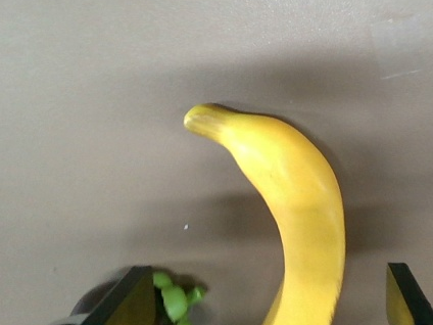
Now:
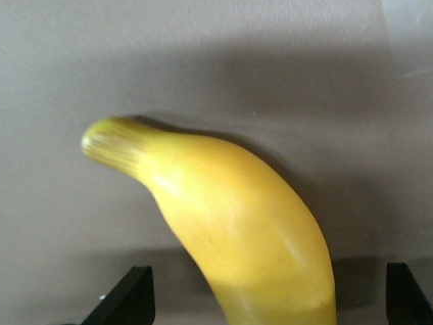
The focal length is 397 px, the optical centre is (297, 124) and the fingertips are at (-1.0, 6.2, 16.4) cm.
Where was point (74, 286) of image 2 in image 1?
[165, 221]
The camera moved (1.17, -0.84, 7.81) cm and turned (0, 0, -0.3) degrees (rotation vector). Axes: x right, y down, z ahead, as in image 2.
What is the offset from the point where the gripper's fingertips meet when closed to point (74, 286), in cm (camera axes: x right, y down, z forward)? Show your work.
In image 1: (165, 221)
Lens distortion: small
Corrected for the turn = (165, 221) rotated by (0, 0, 0.3) degrees = (164, 220)
Parallax in x = 164 - 74 = 90 px
Pixels from centre = 164 - 297 = -133 px
Depth = (focal length * move right - pixels from centre * move ahead) / parallax = (397 * 1.17 - (-133) * 7.81) / 90 = (464.49 - (-1038.73)) / 90 = 1503.22 / 90 = 16.7 cm
Right of the camera = (x - centre x) * depth / focal length = (74 - 297) * 16.7 / 397 = -9.4 cm
Down from the camera = (y - centre y) * depth / focal length = (286 - 124) * 16.7 / 397 = 6.8 cm
Offset = (right, down, depth) - fingertips = (-9.4, 6.8, 16.7) - (-1.0, 6.2, 16.4) = (-8.4, 0.6, 0.3) cm
Between the fingers? no
